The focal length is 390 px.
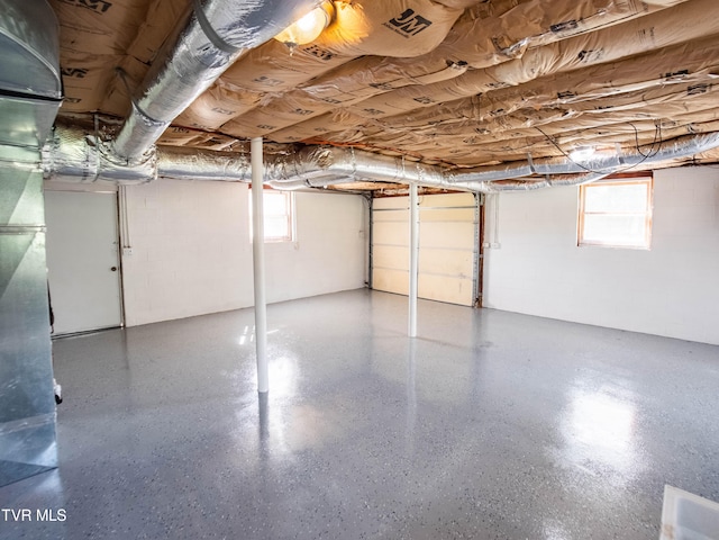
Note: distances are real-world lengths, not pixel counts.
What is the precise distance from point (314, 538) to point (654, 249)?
5022 mm

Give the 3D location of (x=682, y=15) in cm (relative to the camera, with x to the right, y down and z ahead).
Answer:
(117, -92, 141)

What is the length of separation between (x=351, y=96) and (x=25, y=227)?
1.90 meters

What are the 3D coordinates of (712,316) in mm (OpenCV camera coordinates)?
(3990, 526, 4406)

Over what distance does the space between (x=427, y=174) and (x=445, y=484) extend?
324 cm

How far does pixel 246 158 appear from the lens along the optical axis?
368cm

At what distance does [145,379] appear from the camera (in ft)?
11.2

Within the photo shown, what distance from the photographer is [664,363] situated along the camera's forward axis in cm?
382

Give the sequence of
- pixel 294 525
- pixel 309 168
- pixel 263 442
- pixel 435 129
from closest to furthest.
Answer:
pixel 294 525 < pixel 263 442 < pixel 435 129 < pixel 309 168

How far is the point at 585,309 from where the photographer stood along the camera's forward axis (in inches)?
208

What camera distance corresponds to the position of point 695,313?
450 centimetres

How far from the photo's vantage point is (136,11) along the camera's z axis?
1.45m

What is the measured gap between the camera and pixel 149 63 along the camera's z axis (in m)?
1.84

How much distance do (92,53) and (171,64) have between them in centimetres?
67

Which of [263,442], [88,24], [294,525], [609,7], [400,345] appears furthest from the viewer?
[400,345]

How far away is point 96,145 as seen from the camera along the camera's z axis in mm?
2748

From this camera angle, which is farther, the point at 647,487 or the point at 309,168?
the point at 309,168

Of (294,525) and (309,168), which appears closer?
(294,525)

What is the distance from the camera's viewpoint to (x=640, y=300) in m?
4.85

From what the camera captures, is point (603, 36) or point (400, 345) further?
point (400, 345)

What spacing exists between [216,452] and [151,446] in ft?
1.43

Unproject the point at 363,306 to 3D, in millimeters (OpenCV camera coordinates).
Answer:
(65, 600, 6414)

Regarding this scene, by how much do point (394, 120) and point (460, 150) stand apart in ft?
4.13
